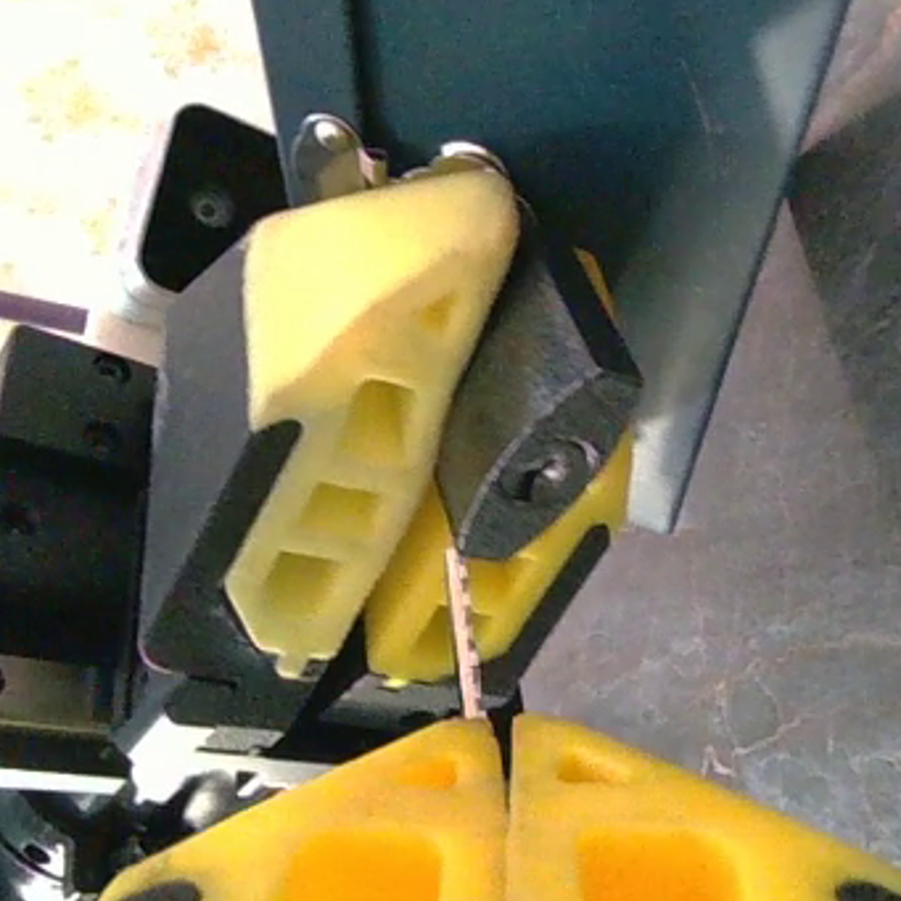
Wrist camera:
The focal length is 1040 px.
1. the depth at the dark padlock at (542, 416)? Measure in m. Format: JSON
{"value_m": 0.111}
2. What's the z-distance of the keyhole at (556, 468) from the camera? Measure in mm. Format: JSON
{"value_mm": 118}
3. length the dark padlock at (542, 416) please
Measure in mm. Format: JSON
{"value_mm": 37}
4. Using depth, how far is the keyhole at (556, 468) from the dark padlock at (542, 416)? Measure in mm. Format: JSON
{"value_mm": 9}
